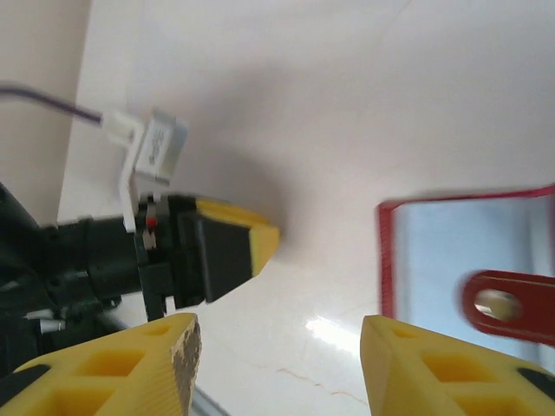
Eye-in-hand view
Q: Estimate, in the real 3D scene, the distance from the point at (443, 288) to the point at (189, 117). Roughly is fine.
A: 30 centimetres
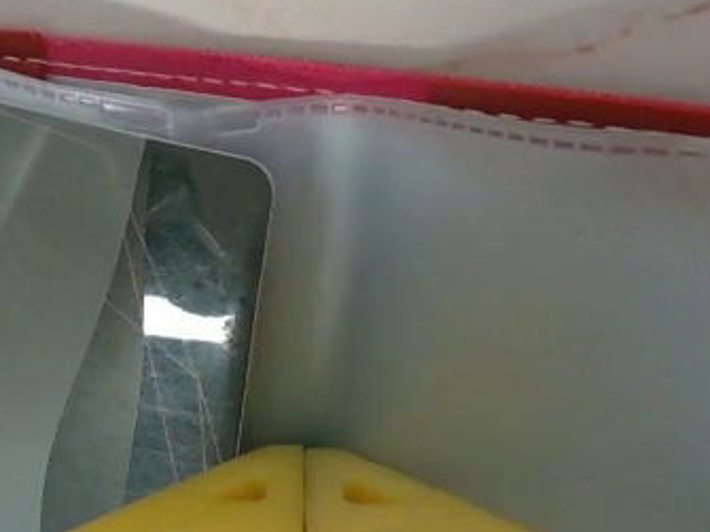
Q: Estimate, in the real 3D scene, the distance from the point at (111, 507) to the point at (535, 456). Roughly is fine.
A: 5 centimetres
